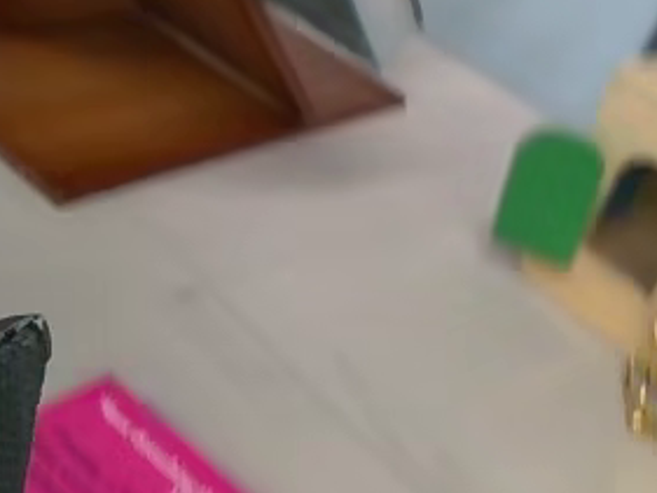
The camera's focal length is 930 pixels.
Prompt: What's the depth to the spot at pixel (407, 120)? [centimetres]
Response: 58 centimetres

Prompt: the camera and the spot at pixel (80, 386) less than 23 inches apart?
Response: yes

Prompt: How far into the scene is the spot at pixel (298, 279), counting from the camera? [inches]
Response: 16 inches

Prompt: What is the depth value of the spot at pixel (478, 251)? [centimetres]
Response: 47 centimetres

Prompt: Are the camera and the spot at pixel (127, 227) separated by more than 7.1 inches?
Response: yes

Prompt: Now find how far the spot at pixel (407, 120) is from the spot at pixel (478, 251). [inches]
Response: 6 inches

